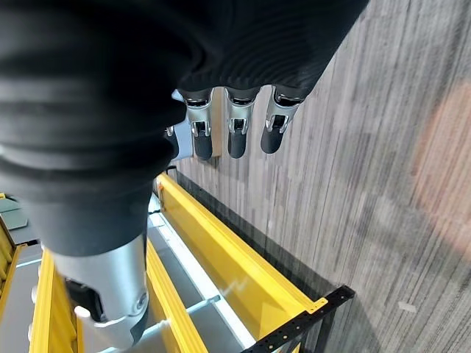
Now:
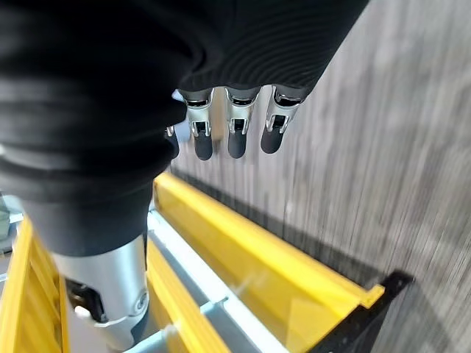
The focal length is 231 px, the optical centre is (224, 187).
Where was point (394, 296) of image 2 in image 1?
[336, 307]
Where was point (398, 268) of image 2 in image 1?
[345, 284]
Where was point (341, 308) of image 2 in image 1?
[293, 313]
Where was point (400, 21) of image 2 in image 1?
[350, 102]
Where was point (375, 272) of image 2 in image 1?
[330, 286]
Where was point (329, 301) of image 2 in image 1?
[286, 306]
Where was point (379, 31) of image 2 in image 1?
[336, 106]
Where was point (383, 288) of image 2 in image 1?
[326, 300]
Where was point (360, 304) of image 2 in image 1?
[305, 311]
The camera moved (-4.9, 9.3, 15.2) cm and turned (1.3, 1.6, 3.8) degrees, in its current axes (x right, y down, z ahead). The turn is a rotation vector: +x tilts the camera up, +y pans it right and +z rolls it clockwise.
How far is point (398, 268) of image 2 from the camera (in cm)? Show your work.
Match in image 1: (345, 284)
Lens distortion: small
Without the rotation = (345, 284) rotated by (-1.3, -1.6, -3.8) degrees = (344, 281)
Parallax in x = 344 − 398 = -54 px
Pixels from centre = 344 − 224 = 120 px
Depth = (focal length × move right − pixels from centre × move ahead) / parallax = (231 × (-4.9) − 120 × 15.2) / (-54) = (-1131.9 − 1824) / (-54) = -2955.9 / (-54) = 54.7 cm
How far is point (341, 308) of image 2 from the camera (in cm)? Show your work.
Match in image 1: (293, 313)
Lens distortion: small
Without the rotation = (293, 313) rotated by (-1.3, -1.6, -3.8) degrees = (295, 314)
Parallax in x = 295 − 341 = -46 px
Pixels from centre = 295 − 224 = 71 px
Depth = (focal length × move right − pixels from centre × move ahead) / parallax = (231 × (-4.9) − 71 × 15.2) / (-46) = (-1131.9 − 1079.2) / (-46) = -2211.1 / (-46) = 48.1 cm
